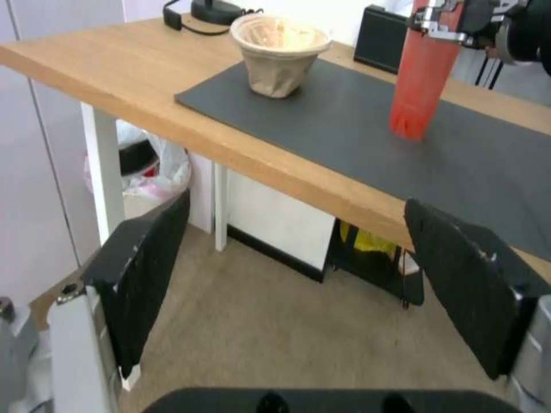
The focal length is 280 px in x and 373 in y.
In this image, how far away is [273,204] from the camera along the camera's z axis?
124.3 cm

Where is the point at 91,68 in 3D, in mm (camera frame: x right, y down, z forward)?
(-233, -134, 354)

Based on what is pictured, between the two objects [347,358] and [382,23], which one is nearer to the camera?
[382,23]

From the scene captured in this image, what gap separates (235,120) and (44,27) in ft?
2.808

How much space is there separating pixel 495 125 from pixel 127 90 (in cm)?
61.2

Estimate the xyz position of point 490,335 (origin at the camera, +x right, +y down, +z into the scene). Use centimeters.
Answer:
(6.4, 2.8, 8.2)

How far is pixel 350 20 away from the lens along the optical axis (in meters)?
0.806

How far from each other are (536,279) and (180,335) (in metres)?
1.105

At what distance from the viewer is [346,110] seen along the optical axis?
428mm

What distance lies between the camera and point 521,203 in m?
0.332

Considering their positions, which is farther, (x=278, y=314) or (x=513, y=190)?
(x=278, y=314)

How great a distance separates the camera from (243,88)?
40.6 cm

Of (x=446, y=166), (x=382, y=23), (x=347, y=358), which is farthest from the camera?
(x=347, y=358)

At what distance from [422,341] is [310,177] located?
45.23 inches

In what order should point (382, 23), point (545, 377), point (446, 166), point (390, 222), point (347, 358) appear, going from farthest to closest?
point (347, 358) > point (382, 23) > point (446, 166) > point (390, 222) > point (545, 377)

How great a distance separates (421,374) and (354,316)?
0.293 metres

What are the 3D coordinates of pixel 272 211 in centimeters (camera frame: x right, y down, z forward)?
(-0.6, 1.1, 126.1)

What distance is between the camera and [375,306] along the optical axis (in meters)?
1.250

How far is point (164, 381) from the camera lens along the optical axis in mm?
931

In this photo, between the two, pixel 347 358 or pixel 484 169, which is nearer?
pixel 484 169

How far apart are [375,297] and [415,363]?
0.255 m

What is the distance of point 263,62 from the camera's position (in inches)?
14.56

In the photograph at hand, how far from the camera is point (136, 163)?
103.3 cm
